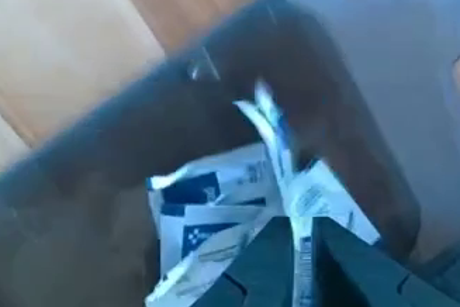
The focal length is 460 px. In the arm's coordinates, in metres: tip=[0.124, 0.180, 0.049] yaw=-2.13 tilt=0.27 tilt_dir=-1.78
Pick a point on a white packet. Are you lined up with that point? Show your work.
White packet: pixel (190, 223)
Spot straight below the gripper: (254, 167)
Offset right in the picture: about -0.024 m
Offset up in the picture: about -0.017 m
Picture right, in the arm's axes = (cos(yaw), sin(yaw)) = (cos(-2.13), sin(-2.13)) = (-0.531, -0.848)
Picture up, in the arm's axes = (-sin(yaw), cos(yaw)) = (0.848, -0.531)
Move = offset right * picture right + offset up * picture up = -0.024 * (-0.531, -0.848) + (-0.017) * (0.848, -0.531) = (-0.002, 0.029) m
Target = tip + move = (0.124, 0.180) + (-0.002, 0.029) = (0.122, 0.209) m
Distance to move = sqrt((-0.002)^2 + 0.029^2) = 0.029 m
Lined up (within 0.02 m)? 0.029 >= 0.02, so no
